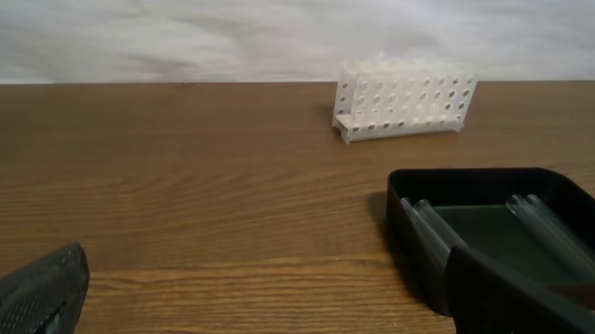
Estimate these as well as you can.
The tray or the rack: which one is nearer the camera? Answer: The nearer one is the tray.
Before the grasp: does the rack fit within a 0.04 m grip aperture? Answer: no
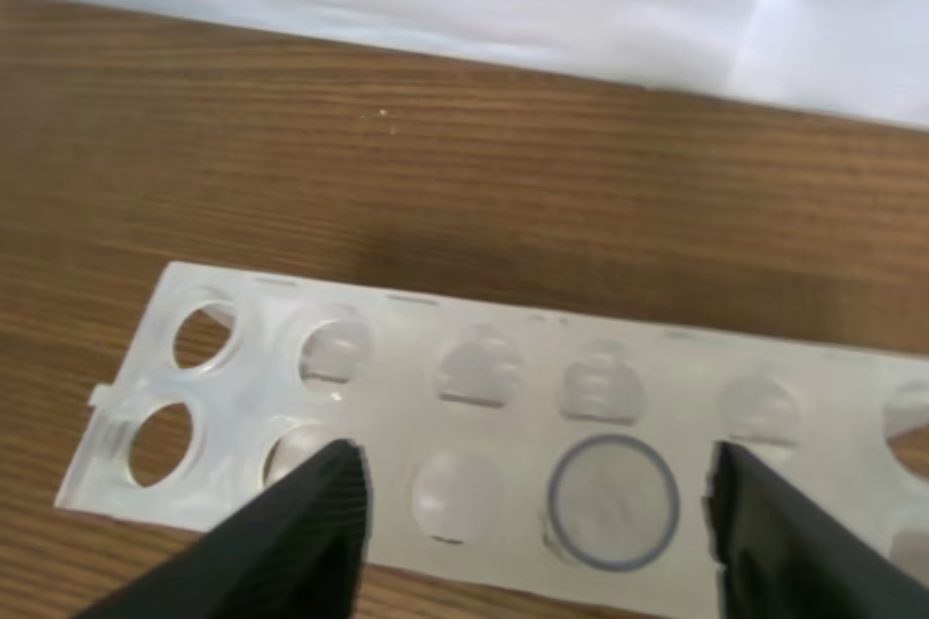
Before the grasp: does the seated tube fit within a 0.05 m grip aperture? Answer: yes
